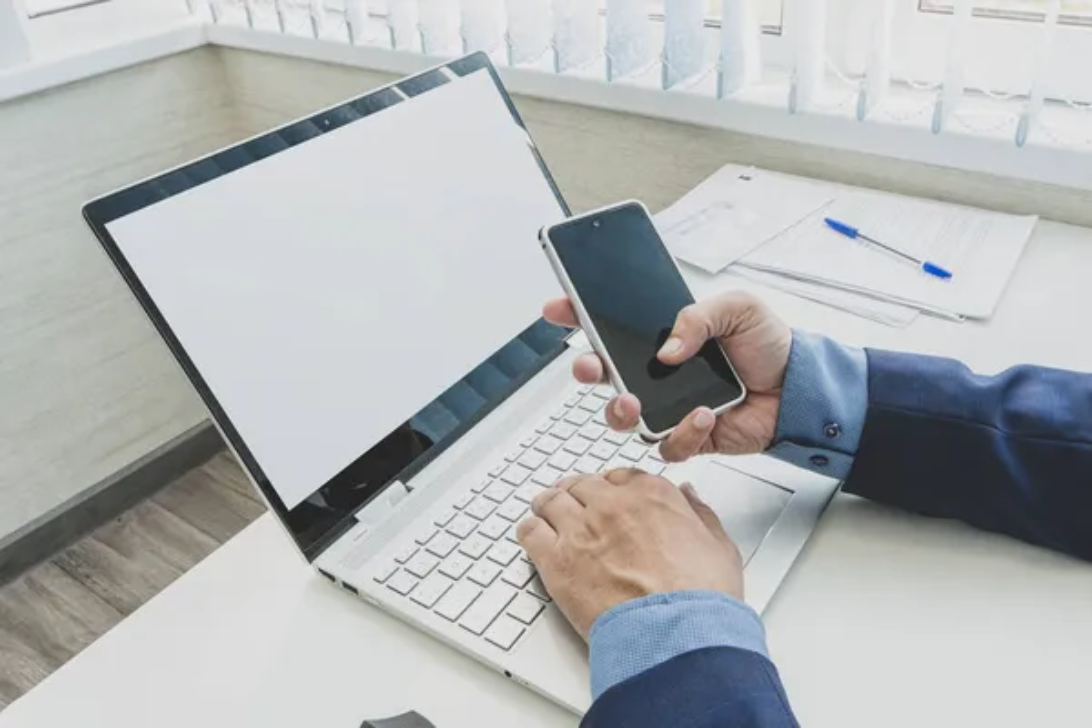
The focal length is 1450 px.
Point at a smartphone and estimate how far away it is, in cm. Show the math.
Location: (637, 313)
Opposite edges: (581, 215), (692, 410)
Size in the image = √((692 − 581)² + (410 − 215)²) = 224 px
Real size ≈ 14.5 cm
Depth = focal length × real size ÷ size in the image = 1450 × 14.5 ÷ 224 = 93.9 cm
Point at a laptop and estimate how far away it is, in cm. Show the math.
Location: (406, 359)
Opposite edges: (221, 151), (756, 605)
Size in the image = √((756 − 221)² + (605 − 151)²) = 702 px
Real size ≈ 45.7 cm
Depth = focal length × real size ÷ size in the image = 1450 × 45.7 ÷ 702 = 94.4 cm
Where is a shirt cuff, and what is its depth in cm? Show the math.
Location: (668, 634)
Opposite edges: (590, 650), (756, 614)
Size in the image = √((756 − 590)² + (650 − 614)²) = 170 px
Real size ≈ 9.3 cm
Depth = focal length × real size ÷ size in the image = 1450 × 9.3 ÷ 170 = 79.3 cm
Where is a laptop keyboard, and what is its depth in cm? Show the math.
Location: (492, 514)
Opposite edges: (434, 608), (612, 390)
Size in the image = √((612 − 434)² + (608 − 390)²) = 281 px
Real size ≈ 17.7 cm
Depth = focal length × real size ÷ size in the image = 1450 × 17.7 ÷ 281 = 91.3 cm
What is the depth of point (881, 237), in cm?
120.4
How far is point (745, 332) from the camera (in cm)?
93.4
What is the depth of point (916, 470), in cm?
90.5
